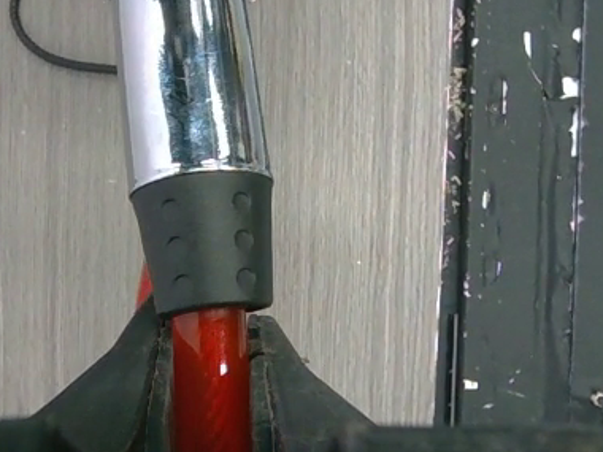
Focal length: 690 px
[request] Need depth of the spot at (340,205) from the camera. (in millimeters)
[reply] About 404 mm.
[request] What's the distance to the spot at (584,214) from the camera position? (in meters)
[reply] Somewhere near 0.402 m.
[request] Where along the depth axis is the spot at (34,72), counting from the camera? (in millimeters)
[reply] I'd estimate 403 mm.
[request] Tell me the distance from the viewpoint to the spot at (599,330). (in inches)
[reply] Its depth is about 15.8 in.
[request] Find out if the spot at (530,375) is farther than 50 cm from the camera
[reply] no
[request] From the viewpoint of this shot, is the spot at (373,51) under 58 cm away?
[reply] yes
